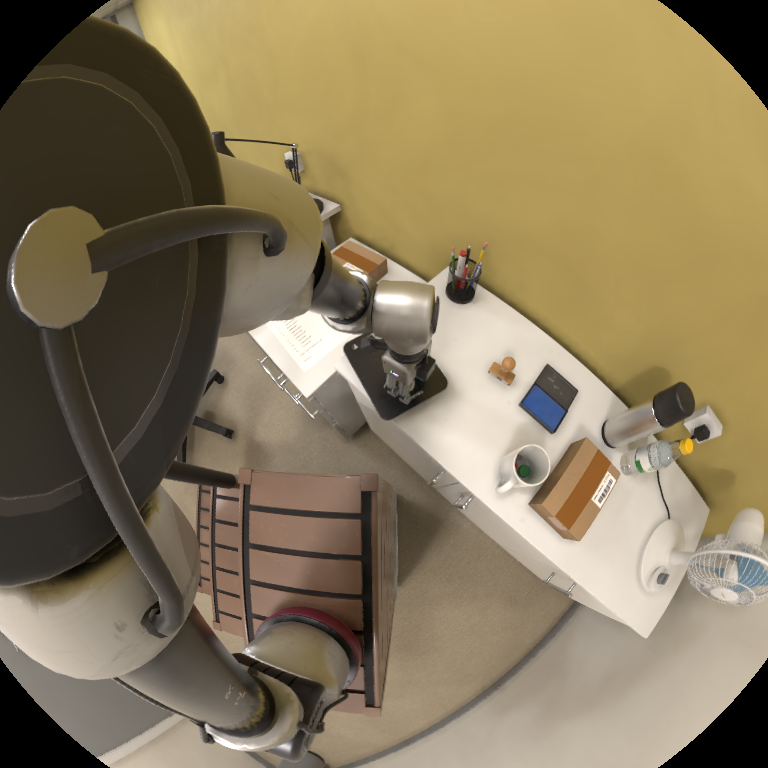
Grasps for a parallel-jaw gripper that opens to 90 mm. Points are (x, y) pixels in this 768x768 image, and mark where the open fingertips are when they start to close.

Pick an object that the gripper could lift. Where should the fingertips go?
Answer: [[509, 447], [510, 493]]

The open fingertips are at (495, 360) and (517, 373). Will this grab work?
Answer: Yes

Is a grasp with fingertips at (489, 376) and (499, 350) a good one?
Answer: No

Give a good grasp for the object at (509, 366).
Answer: [[494, 360], [518, 375]]

